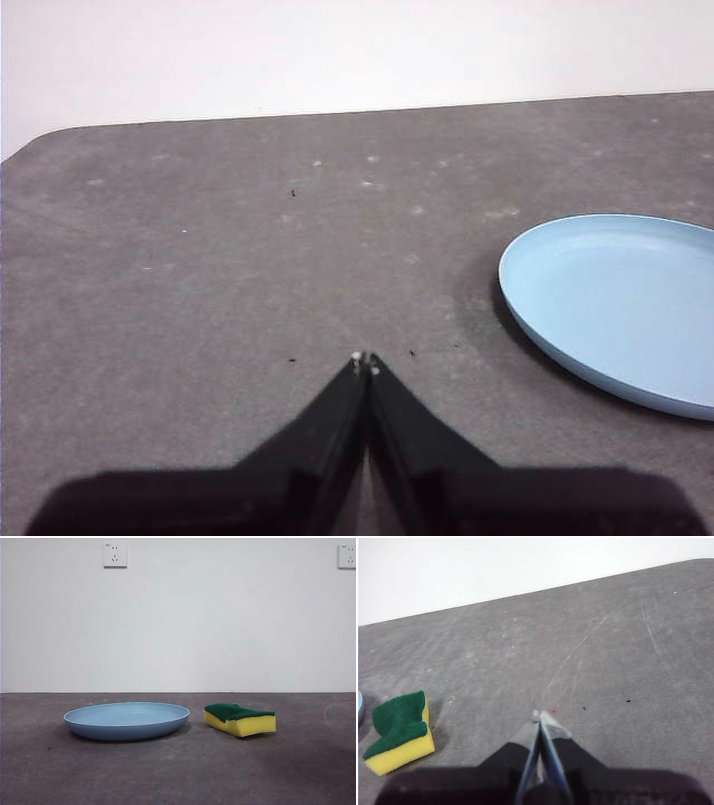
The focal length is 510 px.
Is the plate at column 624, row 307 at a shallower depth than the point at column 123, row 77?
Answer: yes
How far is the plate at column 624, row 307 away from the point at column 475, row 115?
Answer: approximately 44.3 cm
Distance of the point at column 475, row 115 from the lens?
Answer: approximately 70.7 cm
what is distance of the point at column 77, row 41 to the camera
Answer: approximately 64.5 cm
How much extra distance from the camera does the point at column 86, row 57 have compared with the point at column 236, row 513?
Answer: approximately 60.4 cm
